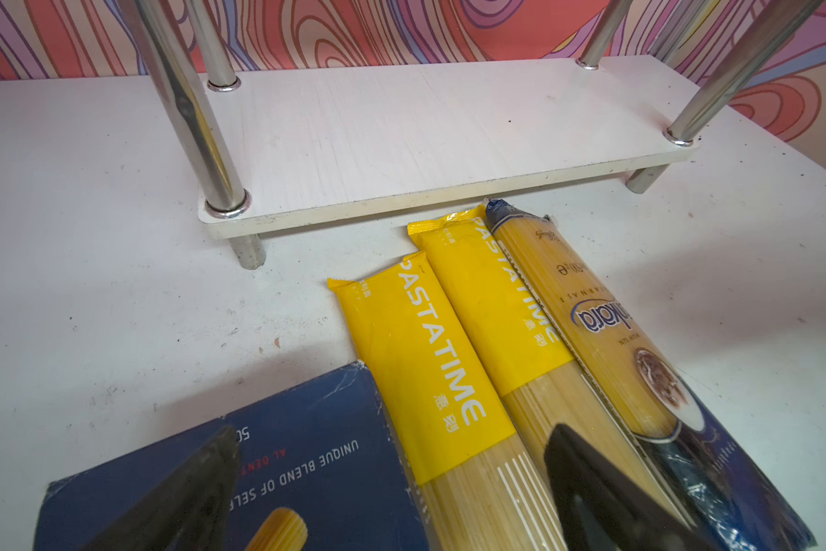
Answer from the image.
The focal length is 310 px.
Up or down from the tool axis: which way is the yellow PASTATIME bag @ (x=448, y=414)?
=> Down.
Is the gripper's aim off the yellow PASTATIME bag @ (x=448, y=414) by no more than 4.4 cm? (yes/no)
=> No
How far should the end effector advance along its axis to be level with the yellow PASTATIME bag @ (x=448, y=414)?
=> Approximately 7.7 cm.
